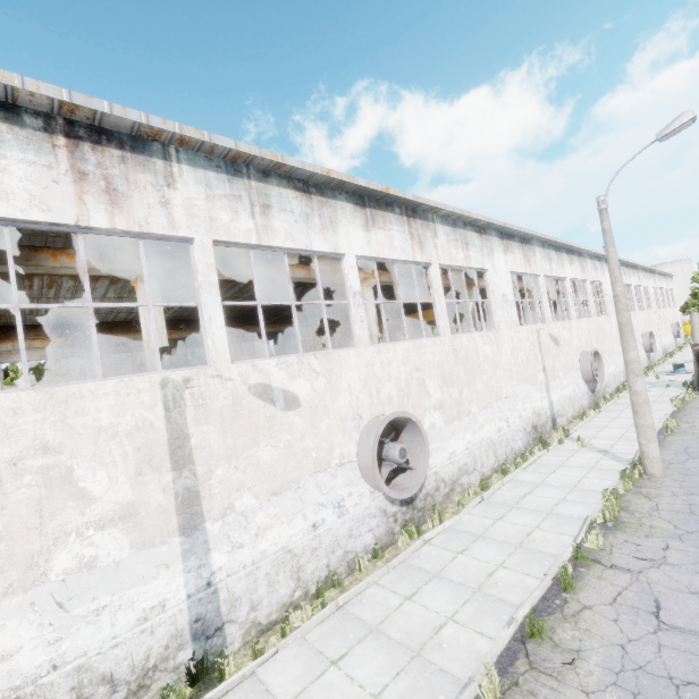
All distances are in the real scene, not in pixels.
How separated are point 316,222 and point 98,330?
1849 centimetres

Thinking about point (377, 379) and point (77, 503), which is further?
point (377, 379)

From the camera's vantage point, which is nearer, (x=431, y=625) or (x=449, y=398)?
(x=431, y=625)

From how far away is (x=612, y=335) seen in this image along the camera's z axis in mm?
26912

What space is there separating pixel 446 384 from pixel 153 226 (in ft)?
31.3

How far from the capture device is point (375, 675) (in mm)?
5765

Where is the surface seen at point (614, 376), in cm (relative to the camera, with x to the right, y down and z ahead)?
(1888, 191, 2584)

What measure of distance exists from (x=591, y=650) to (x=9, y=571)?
8.61 m

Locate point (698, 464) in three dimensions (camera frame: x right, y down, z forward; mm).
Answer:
(11137, 3680, 11547)

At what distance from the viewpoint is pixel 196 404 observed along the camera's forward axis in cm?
692

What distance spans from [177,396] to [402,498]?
593cm

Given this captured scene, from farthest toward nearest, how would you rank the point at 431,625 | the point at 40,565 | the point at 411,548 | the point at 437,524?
1. the point at 437,524
2. the point at 411,548
3. the point at 431,625
4. the point at 40,565

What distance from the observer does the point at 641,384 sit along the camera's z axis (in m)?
11.3

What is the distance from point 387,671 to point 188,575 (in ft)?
12.2

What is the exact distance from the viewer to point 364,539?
9.09 metres

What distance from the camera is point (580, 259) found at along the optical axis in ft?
79.8

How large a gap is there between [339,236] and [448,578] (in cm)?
874

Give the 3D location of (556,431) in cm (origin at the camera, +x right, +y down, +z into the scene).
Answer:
(971, 386, 1698)

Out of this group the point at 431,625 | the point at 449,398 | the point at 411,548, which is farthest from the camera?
the point at 449,398

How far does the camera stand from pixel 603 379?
21.7m

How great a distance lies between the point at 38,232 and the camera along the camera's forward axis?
10113 mm

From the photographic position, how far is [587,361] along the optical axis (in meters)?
21.1

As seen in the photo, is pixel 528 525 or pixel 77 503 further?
pixel 528 525
